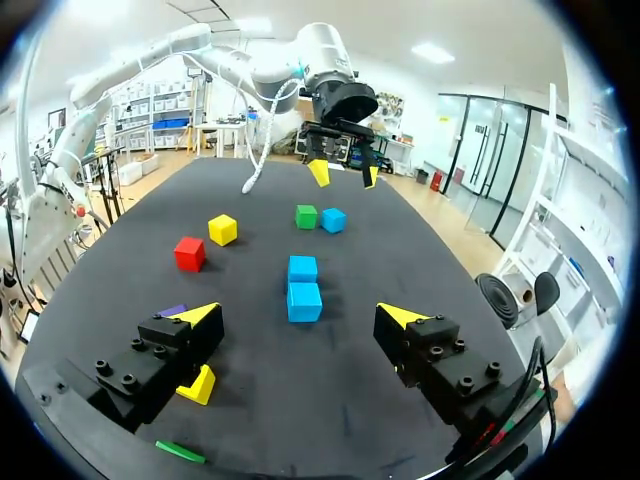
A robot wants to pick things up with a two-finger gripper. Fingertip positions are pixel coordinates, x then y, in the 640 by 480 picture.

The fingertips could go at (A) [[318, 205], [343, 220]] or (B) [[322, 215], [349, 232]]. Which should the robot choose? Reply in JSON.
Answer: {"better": "B", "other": "misses"}

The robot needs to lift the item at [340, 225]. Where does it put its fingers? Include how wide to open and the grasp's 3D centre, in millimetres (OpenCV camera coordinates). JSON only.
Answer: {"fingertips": [[320, 216], [344, 234]], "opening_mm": 65, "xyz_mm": [45, -13, 371]}

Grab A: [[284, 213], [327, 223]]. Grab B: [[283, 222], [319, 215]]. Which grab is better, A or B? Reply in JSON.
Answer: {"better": "B", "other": "blocked"}

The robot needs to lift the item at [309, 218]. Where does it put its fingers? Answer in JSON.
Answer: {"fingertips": [[285, 224], [320, 216]]}

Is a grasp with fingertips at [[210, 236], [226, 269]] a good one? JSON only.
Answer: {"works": false, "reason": "misses"}

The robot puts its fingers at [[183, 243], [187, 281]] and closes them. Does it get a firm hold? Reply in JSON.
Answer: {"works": true}

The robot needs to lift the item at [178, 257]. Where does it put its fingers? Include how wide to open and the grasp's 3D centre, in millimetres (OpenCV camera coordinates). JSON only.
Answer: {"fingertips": [[176, 273], [212, 252]], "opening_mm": 58, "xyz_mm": [-139, 38, 237]}

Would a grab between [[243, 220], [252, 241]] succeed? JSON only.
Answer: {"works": false, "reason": "misses"}

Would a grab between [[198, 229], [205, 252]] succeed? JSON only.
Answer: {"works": false, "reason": "misses"}

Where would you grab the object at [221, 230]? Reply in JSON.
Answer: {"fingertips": [[199, 243], [239, 224]]}

